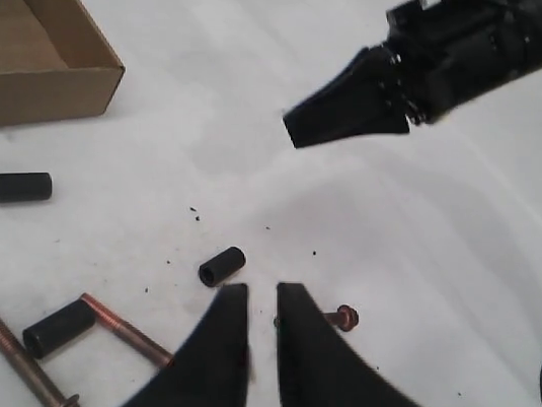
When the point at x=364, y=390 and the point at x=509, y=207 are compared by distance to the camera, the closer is the point at x=364, y=390.
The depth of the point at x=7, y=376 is 25 cm.
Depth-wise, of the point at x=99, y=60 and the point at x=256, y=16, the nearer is the point at x=99, y=60.
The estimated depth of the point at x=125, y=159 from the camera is 38 cm.
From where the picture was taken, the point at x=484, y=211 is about 68 cm away.
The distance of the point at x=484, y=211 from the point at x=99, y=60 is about 53 cm.
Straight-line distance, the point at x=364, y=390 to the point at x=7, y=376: 24 cm.
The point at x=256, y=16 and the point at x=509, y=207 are 44 cm apart.
